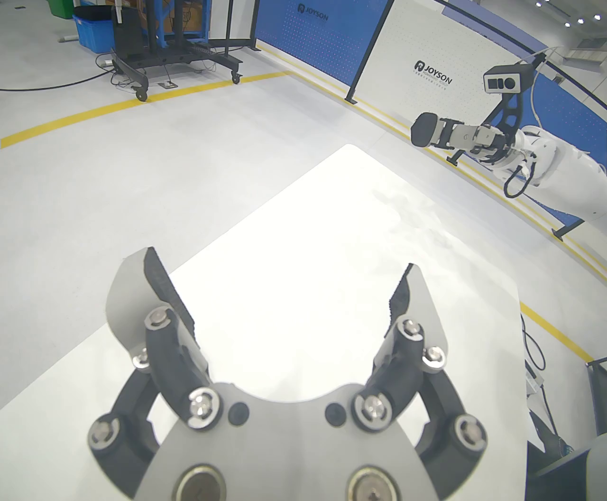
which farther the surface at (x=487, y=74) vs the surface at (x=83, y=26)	the surface at (x=83, y=26)
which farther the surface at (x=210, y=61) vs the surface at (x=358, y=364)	the surface at (x=210, y=61)
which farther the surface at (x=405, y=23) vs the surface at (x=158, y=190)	the surface at (x=405, y=23)
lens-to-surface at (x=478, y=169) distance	8.1 feet
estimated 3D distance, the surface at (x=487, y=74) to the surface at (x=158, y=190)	4.2 feet
